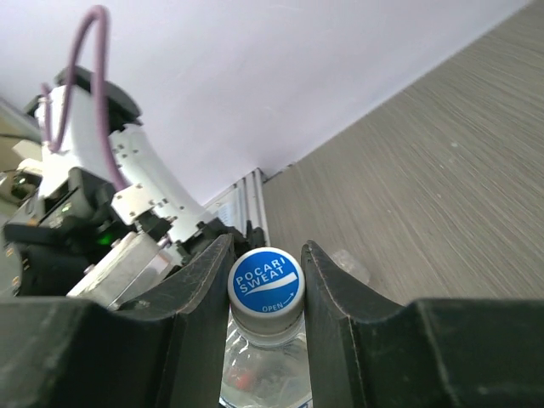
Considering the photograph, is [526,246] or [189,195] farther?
[189,195]

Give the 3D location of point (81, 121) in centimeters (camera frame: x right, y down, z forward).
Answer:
(-22.9, -9.8, 39.3)

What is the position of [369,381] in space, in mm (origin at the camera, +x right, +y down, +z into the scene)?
(16, 30, 56)

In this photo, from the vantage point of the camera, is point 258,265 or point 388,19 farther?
point 388,19

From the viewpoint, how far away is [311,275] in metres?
0.11

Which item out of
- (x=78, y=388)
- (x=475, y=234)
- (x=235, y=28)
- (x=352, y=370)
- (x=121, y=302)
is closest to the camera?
(x=78, y=388)

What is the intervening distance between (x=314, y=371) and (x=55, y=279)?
0.695 feet

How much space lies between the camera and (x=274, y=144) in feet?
2.61

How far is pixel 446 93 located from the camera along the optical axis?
584 mm

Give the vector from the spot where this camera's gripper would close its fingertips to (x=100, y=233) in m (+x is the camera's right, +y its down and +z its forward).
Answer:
(-0.150, 0.008, 0.143)

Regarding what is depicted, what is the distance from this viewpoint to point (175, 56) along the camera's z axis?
2.151ft

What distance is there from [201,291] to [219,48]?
663 mm

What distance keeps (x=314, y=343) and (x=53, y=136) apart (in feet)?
1.30

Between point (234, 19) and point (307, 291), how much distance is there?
2.093 feet

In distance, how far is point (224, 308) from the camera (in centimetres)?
11.8

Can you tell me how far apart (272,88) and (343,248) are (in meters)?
0.39

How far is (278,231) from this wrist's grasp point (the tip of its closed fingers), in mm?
489

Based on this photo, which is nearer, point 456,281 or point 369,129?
point 456,281

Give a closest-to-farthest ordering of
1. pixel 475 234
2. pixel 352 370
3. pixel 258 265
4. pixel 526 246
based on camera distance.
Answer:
pixel 352 370
pixel 258 265
pixel 526 246
pixel 475 234

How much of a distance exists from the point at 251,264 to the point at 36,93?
763 millimetres

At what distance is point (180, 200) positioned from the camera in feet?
1.66

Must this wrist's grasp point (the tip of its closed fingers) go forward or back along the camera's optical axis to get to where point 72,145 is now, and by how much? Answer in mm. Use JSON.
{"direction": "forward", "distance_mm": 204}

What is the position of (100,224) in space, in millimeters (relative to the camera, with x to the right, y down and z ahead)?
(-152, 19, 291)

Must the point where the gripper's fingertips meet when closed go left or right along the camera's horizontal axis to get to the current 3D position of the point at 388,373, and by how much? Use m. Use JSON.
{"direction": "right", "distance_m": 0.019}

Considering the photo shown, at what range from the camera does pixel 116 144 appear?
468mm

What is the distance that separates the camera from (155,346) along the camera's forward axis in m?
0.05

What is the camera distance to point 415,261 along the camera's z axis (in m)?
0.43
